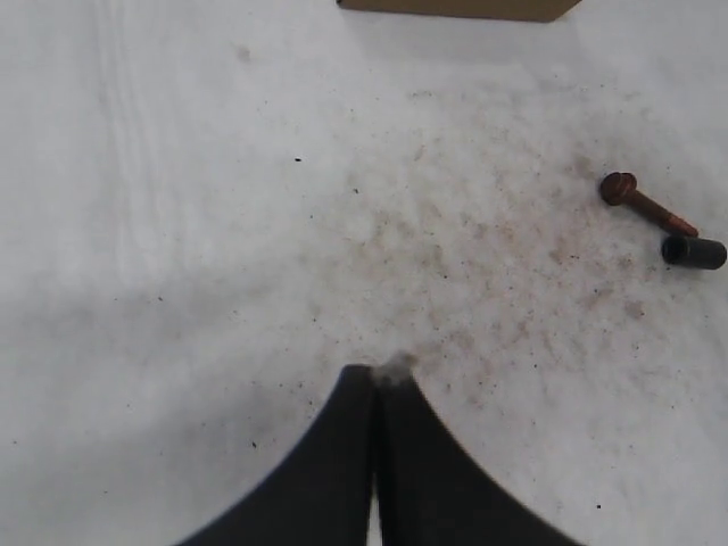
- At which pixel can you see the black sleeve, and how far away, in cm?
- 695,251, 32.2 cm
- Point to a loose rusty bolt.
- 639,204
